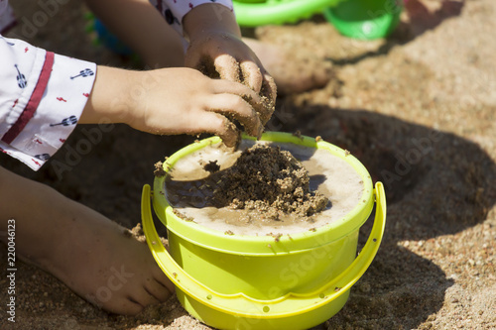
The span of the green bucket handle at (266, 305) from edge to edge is 6.1 inches.
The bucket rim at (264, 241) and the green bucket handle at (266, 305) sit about 2.5 inches from each other.
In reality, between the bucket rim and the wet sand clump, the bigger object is the bucket rim.
